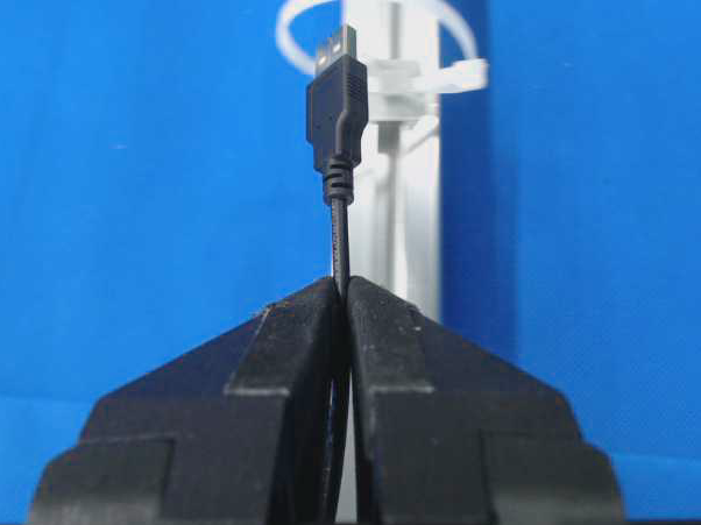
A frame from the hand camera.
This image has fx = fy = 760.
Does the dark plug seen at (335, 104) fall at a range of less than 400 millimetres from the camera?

Yep.

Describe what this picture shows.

A dark two-fingered gripper holds a black USB cable with its plug pointing away, above a white fixture on a blue surface.

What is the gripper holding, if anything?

A black USB cable

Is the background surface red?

No, it's blue

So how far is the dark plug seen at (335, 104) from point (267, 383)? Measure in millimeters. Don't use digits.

Ninety-nine millimetres.

